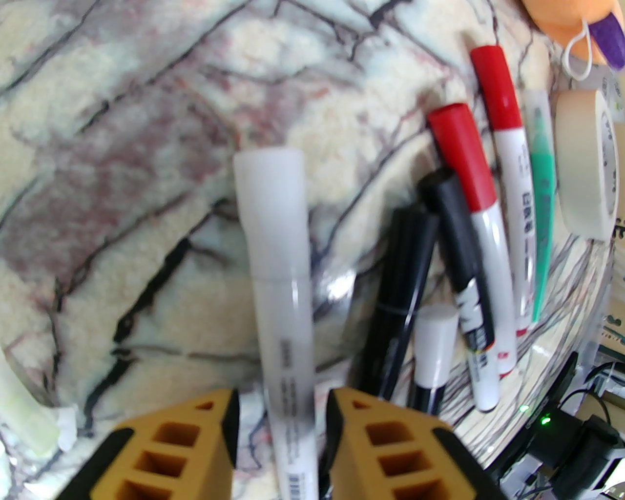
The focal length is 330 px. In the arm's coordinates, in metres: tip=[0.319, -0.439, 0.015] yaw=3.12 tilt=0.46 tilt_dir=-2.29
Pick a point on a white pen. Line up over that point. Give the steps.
White pen: pixel (288, 351)
Spot straight below the gripper: (267, 390)
Offset right in the image ≈ 0.003 m
Offset up in the image ≈ 0.018 m
Image right, in the arm's axes = (cos(yaw), sin(yaw)) = (cos(3.12), sin(3.12)) = (-1.000, 0.022)
Image up, in the arm's axes = (-sin(yaw), cos(yaw)) = (-0.022, -1.000)
Move = offset right * image right + offset up * image up = 0.003 * (-1.000, 0.022) + 0.018 * (-0.022, -1.000) = (-0.003, -0.018) m
New position = tip + move = (0.319, -0.439) + (-0.003, -0.018) = (0.316, -0.457) m
Length of the move = sqrt((-0.003)^2 + (-0.018)^2) = 0.018 m
Lined up already (within 0.02 m)? 0.018 < 0.02, so yes
